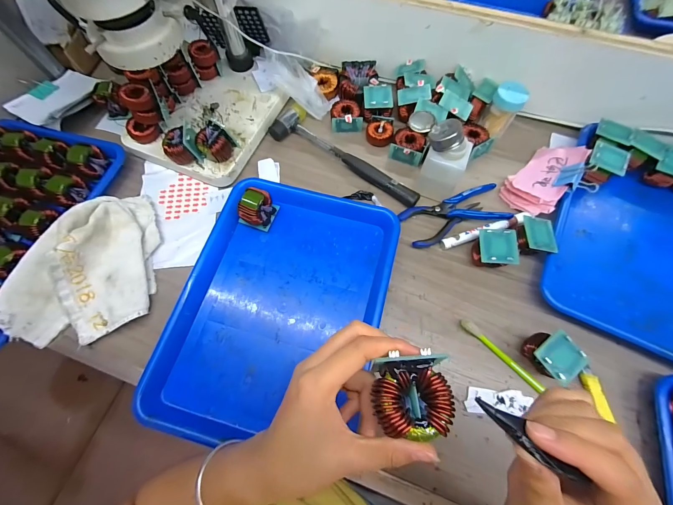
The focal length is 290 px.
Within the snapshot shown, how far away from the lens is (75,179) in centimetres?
41.7

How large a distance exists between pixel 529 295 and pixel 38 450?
184.3 cm

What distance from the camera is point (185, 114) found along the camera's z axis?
479 mm

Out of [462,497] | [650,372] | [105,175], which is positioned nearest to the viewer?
[462,497]

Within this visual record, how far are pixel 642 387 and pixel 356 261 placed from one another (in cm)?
37.4

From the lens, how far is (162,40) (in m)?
0.320

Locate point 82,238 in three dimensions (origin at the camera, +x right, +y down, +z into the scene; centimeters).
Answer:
(-32.1, -1.7, 36.9)

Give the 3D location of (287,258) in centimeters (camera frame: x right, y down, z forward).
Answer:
(-6.9, 0.8, 41.5)

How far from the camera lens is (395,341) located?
7.21 inches

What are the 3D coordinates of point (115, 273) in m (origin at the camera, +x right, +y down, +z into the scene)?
(-0.288, 0.027, 0.379)

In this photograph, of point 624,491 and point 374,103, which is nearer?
point 624,491

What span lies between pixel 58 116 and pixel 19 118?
0.294 ft

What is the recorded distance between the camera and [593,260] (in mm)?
415

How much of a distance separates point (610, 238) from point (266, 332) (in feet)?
1.668

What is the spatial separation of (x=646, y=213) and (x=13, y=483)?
7.105ft

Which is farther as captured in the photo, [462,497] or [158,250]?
[158,250]

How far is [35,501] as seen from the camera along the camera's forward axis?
118.0 cm

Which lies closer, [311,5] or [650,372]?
[650,372]

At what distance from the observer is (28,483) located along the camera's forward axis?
1183mm

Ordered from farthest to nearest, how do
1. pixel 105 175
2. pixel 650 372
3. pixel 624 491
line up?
1. pixel 105 175
2. pixel 650 372
3. pixel 624 491

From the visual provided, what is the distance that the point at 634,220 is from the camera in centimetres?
43.5

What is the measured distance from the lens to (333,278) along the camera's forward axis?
0.400 m

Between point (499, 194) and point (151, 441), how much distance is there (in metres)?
1.339
